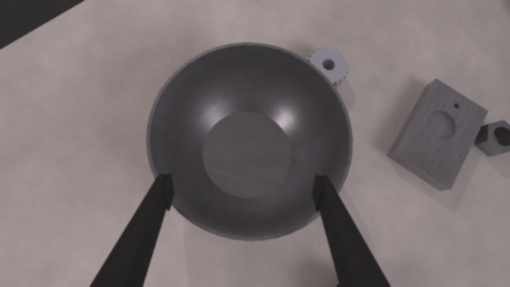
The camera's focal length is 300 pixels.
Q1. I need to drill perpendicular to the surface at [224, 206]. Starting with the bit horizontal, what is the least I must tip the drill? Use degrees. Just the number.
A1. 42

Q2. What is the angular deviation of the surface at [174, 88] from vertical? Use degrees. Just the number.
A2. 5

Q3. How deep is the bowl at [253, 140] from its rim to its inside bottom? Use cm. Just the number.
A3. 6.5

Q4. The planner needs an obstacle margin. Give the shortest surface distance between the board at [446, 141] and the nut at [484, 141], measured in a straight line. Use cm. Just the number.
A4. 0.5

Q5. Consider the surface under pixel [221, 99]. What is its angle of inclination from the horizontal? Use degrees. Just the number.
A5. 49

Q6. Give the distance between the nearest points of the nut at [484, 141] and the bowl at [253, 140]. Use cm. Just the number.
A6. 16.8

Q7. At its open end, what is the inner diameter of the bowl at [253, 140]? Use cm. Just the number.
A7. 14.9

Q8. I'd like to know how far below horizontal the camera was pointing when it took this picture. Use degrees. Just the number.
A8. 74

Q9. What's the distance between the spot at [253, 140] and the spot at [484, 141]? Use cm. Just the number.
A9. 23.5

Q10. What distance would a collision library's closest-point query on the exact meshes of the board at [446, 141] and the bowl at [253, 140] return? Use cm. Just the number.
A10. 7.4

